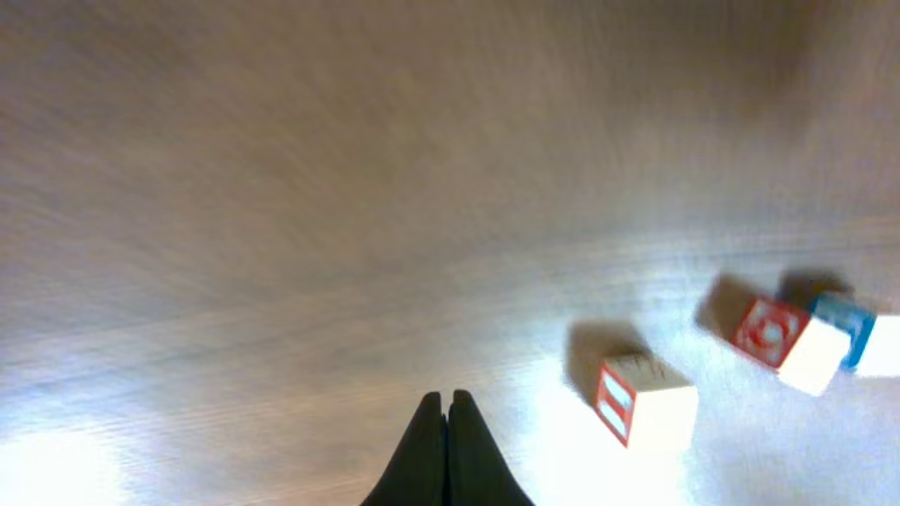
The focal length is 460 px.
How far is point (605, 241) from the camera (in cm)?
20.2
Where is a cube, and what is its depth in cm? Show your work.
Location: (644, 402)
Opposite edges: (638, 448), (654, 359)
Size in pixels = √((654 − 638)² + (448 − 359)²) = 90 px
Real size ≈ 4.1 cm
Distance from the camera = focal length × real size ÷ size in pixels = 460 × 4.1 ÷ 90 = 21.0 cm
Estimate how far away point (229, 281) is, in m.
0.17
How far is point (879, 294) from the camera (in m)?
0.25
